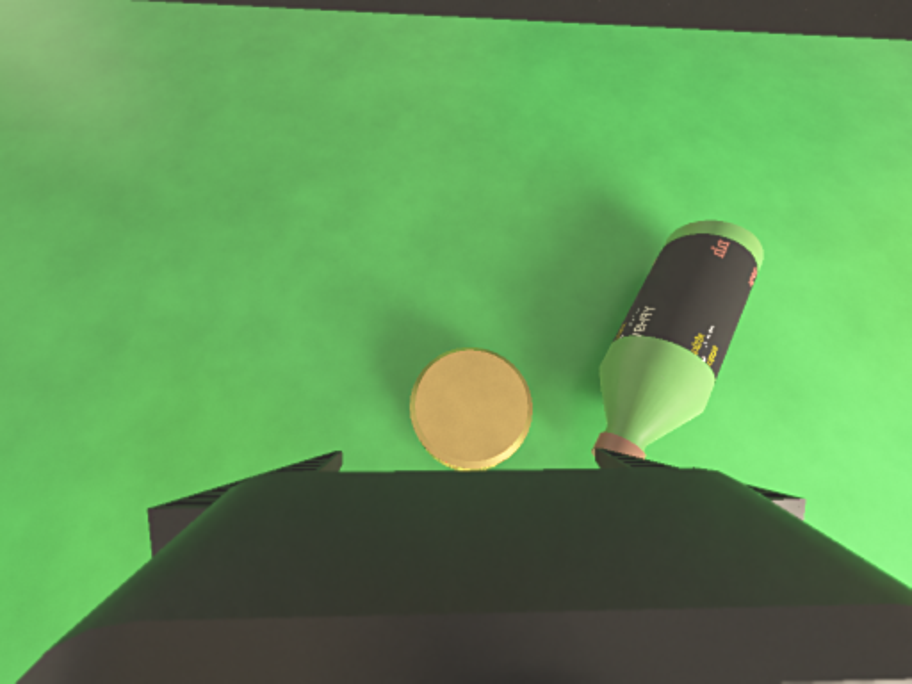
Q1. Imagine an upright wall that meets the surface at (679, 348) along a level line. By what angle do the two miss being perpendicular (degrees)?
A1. approximately 6°

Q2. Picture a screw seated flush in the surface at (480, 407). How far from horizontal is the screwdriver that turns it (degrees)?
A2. approximately 90°

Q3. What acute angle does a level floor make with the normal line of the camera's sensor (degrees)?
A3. approximately 68°

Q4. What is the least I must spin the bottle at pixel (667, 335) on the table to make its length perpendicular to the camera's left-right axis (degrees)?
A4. approximately 31°

